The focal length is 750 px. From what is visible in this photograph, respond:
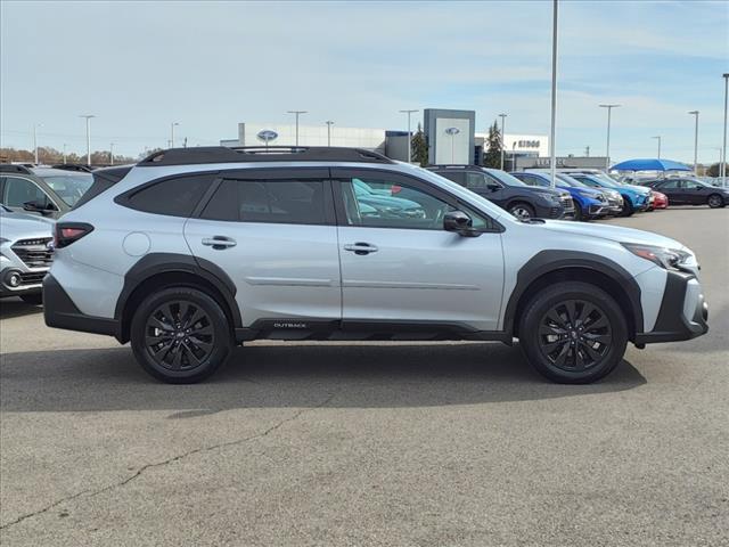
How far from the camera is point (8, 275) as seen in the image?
30.0 feet

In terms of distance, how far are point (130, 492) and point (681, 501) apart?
2.89 m

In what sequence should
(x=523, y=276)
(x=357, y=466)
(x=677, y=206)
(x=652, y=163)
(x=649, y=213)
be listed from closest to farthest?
(x=357, y=466), (x=523, y=276), (x=649, y=213), (x=677, y=206), (x=652, y=163)

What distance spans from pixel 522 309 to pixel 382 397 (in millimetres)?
1319

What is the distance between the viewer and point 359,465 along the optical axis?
4.38 m

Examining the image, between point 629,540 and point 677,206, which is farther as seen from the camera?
point 677,206

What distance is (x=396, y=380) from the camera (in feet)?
20.5

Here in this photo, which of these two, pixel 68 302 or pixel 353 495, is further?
pixel 68 302

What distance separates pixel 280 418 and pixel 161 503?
4.70ft

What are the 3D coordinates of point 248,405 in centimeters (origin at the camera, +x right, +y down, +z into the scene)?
(-86, 98, 561)

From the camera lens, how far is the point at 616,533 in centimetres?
350

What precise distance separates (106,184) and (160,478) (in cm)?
299

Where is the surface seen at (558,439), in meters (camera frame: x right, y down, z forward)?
(1.22, 1.04, 4.74)

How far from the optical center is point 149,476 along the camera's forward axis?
430 cm

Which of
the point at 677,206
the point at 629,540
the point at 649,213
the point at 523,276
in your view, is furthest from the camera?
the point at 677,206

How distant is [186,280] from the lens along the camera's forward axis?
6117 mm

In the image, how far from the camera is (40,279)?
9516 millimetres

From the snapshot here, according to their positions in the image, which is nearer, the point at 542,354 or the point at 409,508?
the point at 409,508

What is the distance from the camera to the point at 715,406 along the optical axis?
5.38 meters

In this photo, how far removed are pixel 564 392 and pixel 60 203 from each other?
866cm

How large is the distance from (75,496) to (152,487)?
0.40 meters

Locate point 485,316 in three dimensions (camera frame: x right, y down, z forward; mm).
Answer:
(956, 337, 5934)

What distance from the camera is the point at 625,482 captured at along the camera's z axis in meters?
4.06
